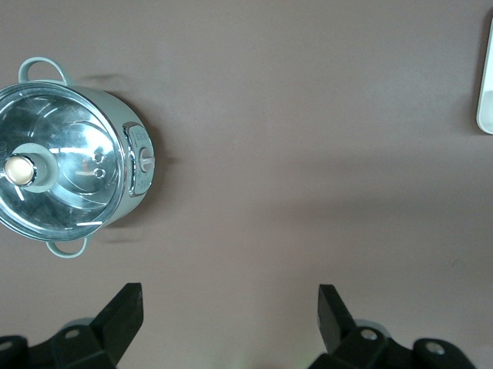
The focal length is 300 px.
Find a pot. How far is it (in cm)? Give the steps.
Pixel: (78, 153)
Opposite edges: (19, 232), (102, 92)
Size in the image = √((102 - 19)² + (232 - 92)²) = 163 px
Real size ≈ 26.3 cm
Distance = focal length · real size / size in the image = 300 · 26.3 / 163 = 48.4 cm
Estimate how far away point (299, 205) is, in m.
0.582
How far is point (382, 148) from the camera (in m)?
0.555
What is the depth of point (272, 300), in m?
0.623
